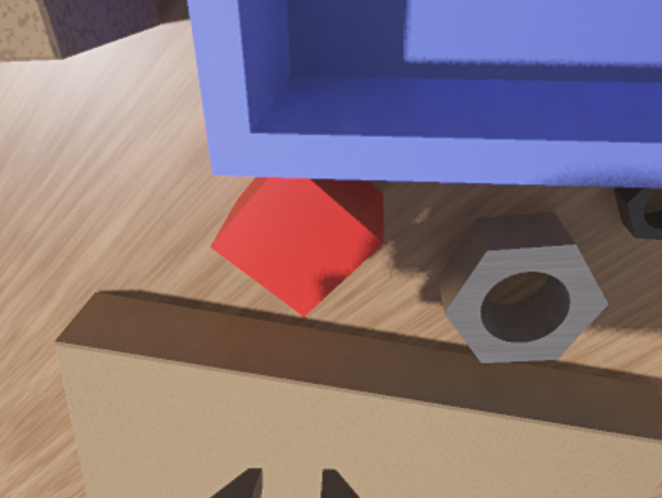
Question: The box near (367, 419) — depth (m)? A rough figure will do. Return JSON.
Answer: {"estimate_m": 0.16}

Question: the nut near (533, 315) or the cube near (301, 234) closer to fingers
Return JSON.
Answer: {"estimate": "cube"}

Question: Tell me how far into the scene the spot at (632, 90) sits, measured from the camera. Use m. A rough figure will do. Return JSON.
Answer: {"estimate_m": 0.12}

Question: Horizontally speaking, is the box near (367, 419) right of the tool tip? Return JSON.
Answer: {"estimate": true}

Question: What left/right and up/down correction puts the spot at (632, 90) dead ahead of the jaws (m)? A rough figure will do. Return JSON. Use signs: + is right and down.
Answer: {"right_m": 0.08, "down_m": -0.08}

